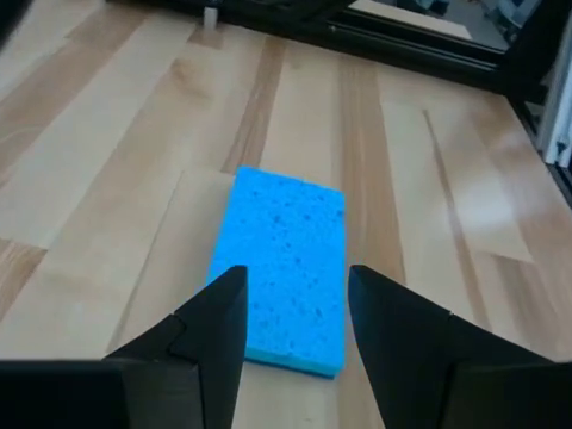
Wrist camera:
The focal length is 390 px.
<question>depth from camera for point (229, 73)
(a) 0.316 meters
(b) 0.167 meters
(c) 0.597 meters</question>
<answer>a</answer>
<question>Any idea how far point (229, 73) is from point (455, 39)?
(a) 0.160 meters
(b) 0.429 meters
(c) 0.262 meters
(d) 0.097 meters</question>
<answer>c</answer>
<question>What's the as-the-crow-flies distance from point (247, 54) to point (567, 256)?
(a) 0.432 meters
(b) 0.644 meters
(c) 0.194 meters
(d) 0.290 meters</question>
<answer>d</answer>
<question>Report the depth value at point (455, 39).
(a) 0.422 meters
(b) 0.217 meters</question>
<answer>a</answer>
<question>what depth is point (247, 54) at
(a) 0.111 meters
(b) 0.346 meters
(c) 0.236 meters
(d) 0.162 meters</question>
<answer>b</answer>
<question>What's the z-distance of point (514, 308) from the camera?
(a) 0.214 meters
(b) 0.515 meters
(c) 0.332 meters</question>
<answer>a</answer>
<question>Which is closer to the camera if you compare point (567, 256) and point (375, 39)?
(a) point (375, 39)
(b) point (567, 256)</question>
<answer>b</answer>
